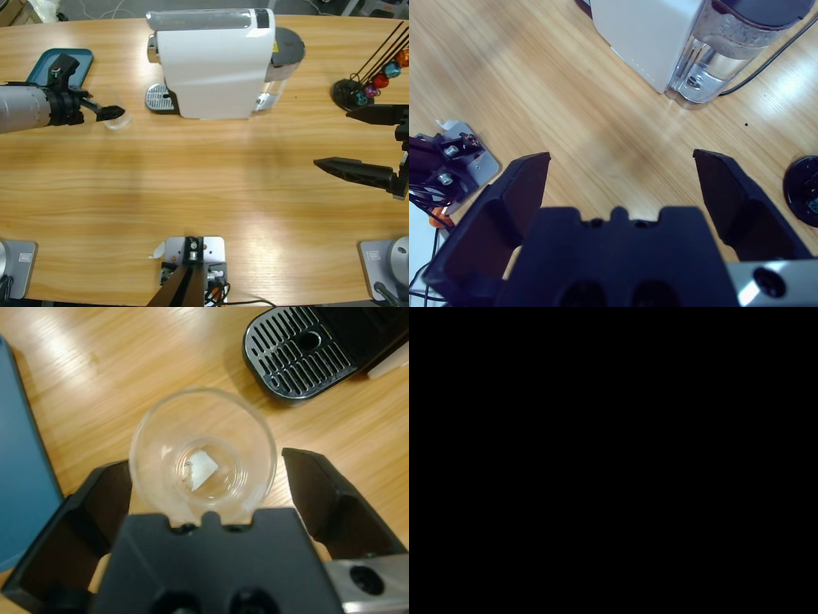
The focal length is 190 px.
line length pixel <764, 181> to pixel <741, 176> (meters) = 0.275
pixel <433, 64> distance from lens (meters) = 0.327
range to pixel <551, 138> (meters) = 0.304
more distant: pixel <764, 181> or pixel <520, 12> = pixel <520, 12>
